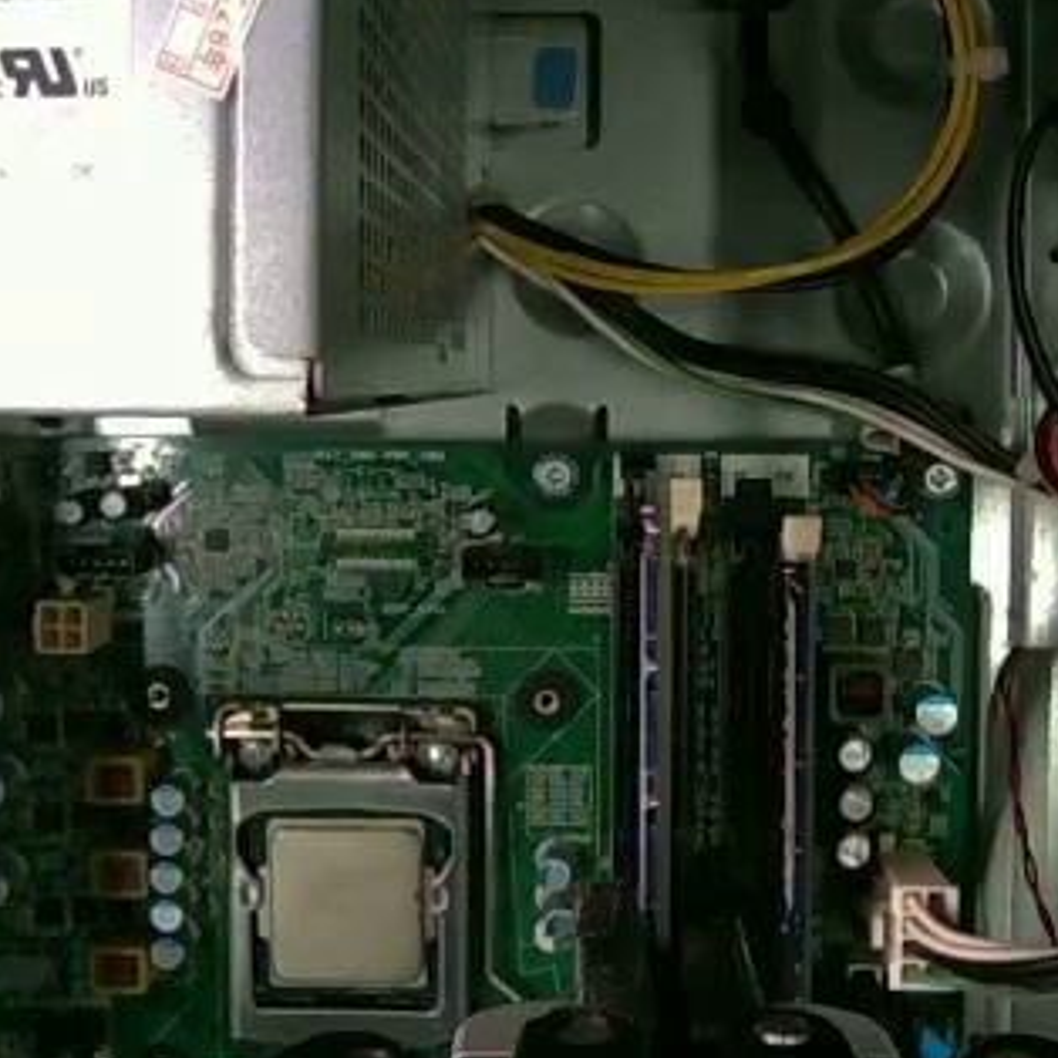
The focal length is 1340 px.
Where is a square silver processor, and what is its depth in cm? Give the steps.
Location: (345, 911)
Edge pixels: (343, 820), (343, 988)
Apparent size = 988 − 820 = 168 px
Real size ≈ 3.3 cm
Distance = focal length × real size / apparent size = 1340 × 3.3 / 168 = 26.3 cm
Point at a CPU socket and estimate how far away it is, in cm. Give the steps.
Location: (358, 803)
Edge pixels: (234, 874), (473, 874)
Apparent size = 473 − 234 = 239 px
Real size ≈ 4.5 cm
Distance = focal length × real size / apparent size = 1340 × 4.5 / 239 = 25.2 cm
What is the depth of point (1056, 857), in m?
0.265
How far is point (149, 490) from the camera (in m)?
0.257
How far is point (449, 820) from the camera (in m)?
0.251
